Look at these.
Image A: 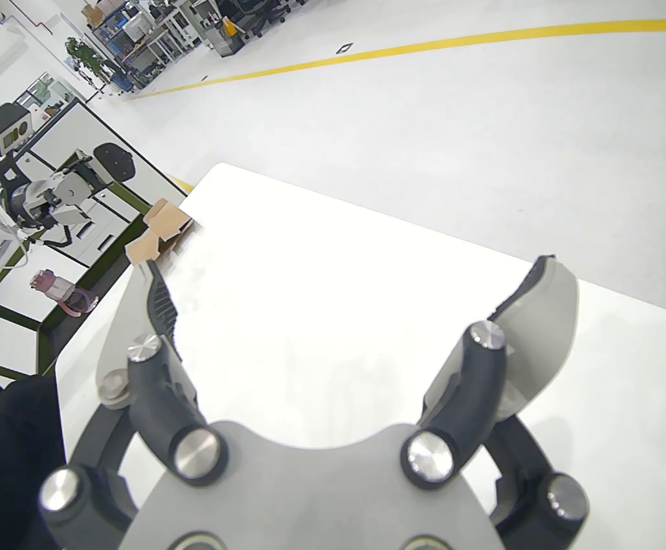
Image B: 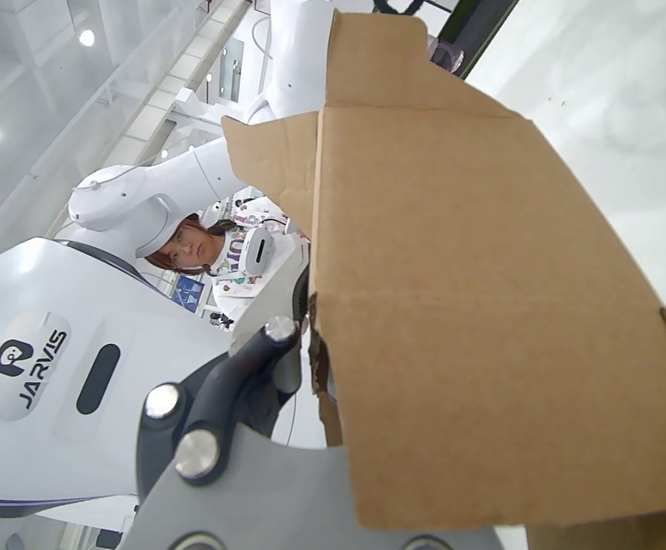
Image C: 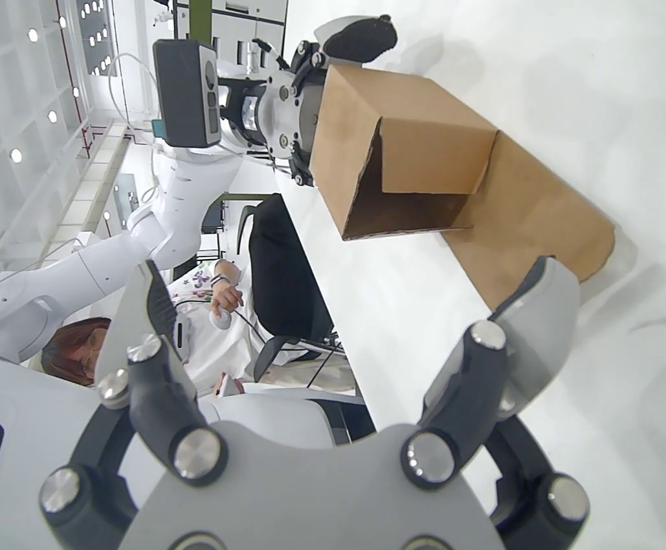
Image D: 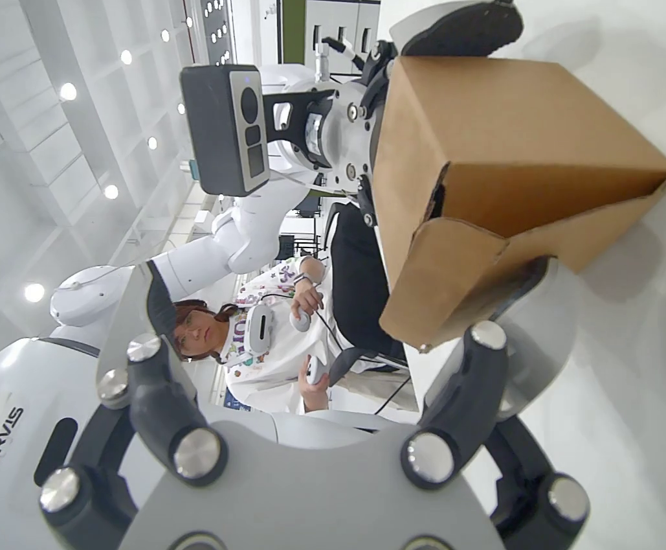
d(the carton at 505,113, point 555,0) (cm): 9.3
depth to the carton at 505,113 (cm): 9.7
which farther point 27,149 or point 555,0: point 27,149
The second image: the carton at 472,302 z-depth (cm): 6.4
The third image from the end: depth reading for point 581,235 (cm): 6.9
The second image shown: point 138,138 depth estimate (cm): 481.0
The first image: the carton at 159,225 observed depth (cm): 63.4
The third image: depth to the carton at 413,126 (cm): 14.6
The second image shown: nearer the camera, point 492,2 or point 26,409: point 26,409
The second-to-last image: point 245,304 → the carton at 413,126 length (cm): 87.8
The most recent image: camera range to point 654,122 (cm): 9.3
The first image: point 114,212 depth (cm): 157.6
